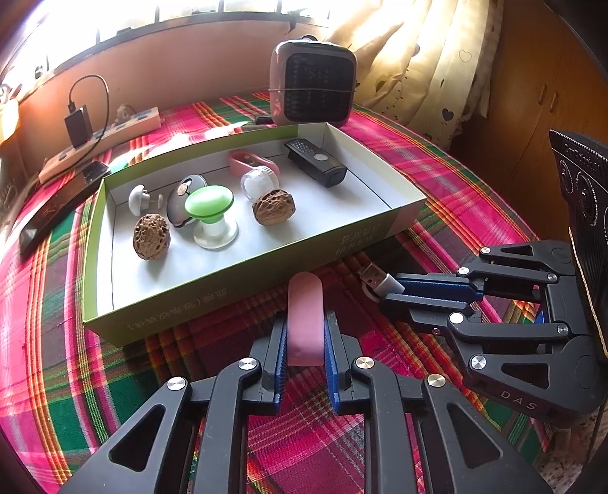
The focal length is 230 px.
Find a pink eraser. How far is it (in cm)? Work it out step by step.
Location: (304, 295)
Endpoints: (287, 319), (323, 319)
Size in the image = 323 − 287 = 36 px
Physical size ≈ 1.7 cm
Distance from the camera = focal length × physical size / size in the image = 230 × 1.7 / 36 = 10.9 cm
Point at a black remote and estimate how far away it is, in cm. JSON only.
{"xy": [315, 162], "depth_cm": 19.6}
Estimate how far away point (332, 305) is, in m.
0.141
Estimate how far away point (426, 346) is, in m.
0.128
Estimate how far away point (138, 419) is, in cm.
4.5
